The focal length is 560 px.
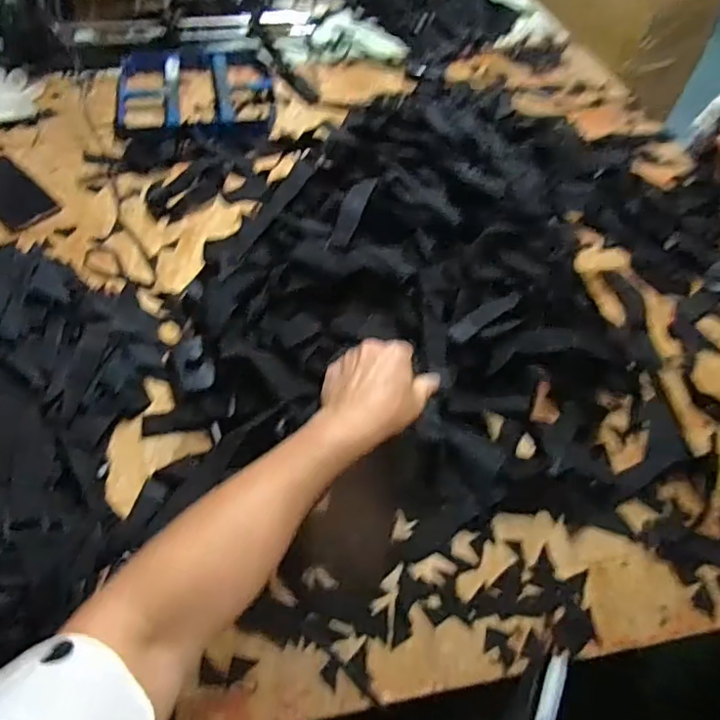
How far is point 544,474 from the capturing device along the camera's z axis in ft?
1.84

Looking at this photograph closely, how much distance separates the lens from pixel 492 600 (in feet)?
1.73

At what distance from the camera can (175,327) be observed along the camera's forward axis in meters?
0.66

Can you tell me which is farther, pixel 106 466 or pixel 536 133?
pixel 536 133

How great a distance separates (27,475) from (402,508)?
1.092ft

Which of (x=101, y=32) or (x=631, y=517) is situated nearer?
(x=631, y=517)

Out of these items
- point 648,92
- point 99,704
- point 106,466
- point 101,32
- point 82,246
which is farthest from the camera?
point 648,92

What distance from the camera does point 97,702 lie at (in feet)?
0.84

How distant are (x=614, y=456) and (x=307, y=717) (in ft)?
1.25

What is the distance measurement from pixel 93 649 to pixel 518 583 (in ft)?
1.26

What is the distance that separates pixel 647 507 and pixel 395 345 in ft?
1.05

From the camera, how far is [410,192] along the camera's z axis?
0.62 meters

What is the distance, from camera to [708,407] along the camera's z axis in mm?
663

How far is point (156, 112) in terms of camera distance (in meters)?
0.90

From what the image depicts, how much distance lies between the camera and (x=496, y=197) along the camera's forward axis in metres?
0.65

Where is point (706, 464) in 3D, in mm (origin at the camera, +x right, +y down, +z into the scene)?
(342, 102, 605)

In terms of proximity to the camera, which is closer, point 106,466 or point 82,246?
point 106,466

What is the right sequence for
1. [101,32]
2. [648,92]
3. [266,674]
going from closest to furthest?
[266,674] < [101,32] < [648,92]

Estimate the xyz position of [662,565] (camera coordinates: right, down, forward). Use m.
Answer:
(0.280, 0.190, 0.568)

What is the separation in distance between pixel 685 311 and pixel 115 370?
27.19 inches

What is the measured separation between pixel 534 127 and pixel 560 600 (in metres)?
0.70

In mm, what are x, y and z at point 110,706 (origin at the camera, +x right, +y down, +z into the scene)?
(-116, 160, 259)

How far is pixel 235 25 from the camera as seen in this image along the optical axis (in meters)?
1.08
